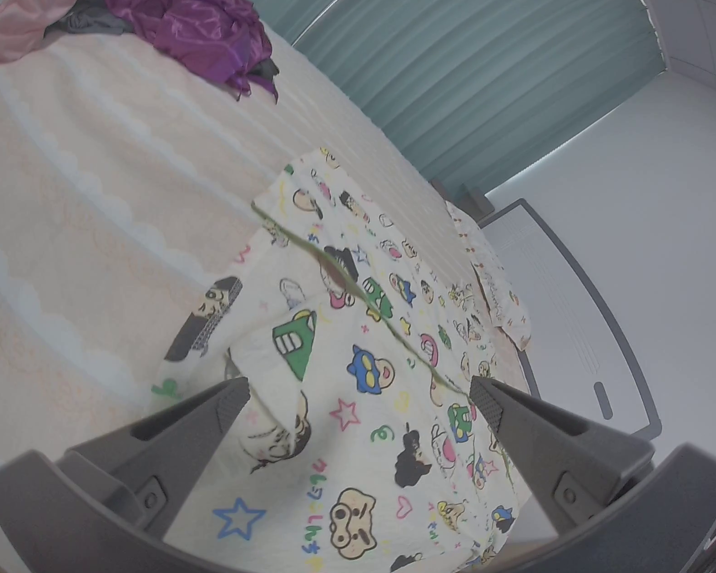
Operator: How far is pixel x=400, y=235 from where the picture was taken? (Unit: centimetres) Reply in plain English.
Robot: Looking through the camera, pixel x=400, y=235 is about 41 centimetres away.
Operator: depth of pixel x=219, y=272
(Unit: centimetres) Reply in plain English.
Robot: From the lens, pixel x=219, y=272 is about 14 centimetres away.
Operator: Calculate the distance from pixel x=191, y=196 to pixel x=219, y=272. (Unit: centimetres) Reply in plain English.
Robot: Going straight from pixel x=191, y=196 to pixel x=219, y=272 covers 7 centimetres.
